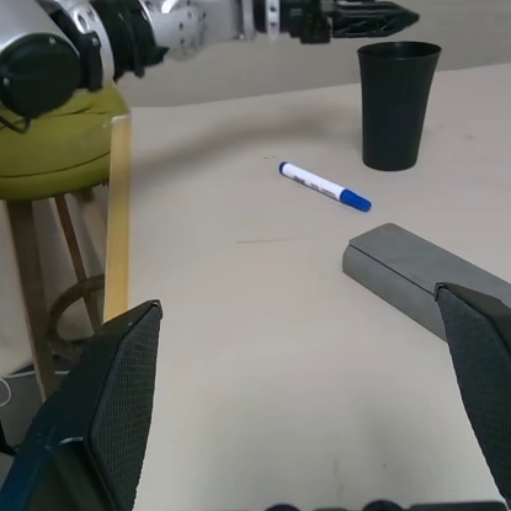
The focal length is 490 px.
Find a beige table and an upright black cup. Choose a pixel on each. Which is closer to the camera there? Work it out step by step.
Beige table: at (245, 346), depth ≈ 33.1 cm
Upright black cup: at (398, 86), depth ≈ 48.3 cm
Comparison: 33.1 < 48.3
Closer: beige table
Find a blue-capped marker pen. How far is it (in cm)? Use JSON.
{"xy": [325, 189], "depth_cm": 50.0}
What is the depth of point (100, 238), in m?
1.029
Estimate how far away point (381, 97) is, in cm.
49.7
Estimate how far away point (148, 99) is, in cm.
111.9
